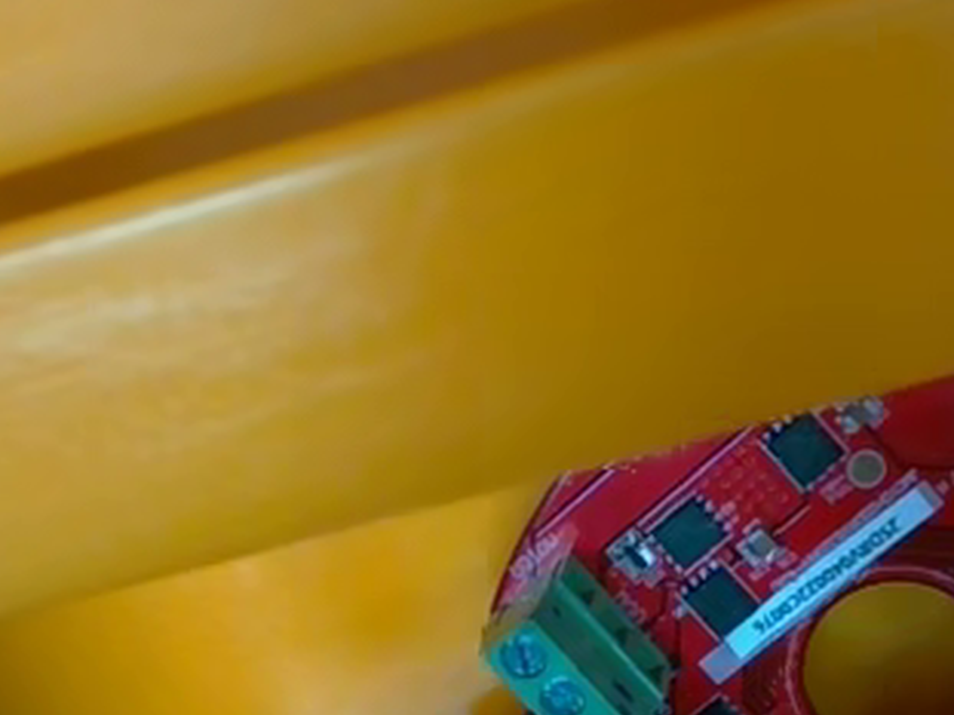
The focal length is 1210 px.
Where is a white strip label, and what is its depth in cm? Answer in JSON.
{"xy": [875, 535], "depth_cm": 11.3}
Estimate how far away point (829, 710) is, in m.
0.12
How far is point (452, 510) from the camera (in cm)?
11.7
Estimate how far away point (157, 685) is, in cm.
12.5
